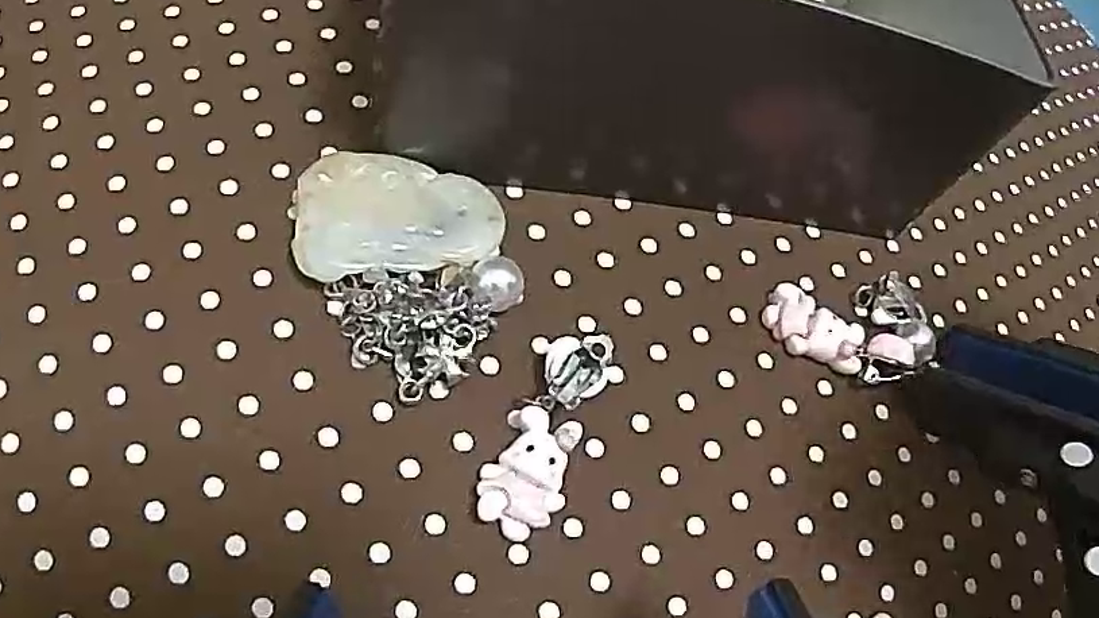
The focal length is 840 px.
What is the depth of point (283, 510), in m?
0.146
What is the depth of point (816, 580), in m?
0.169
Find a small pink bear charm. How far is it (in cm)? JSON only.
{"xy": [519, 485], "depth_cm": 15.5}
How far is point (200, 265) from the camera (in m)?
0.159
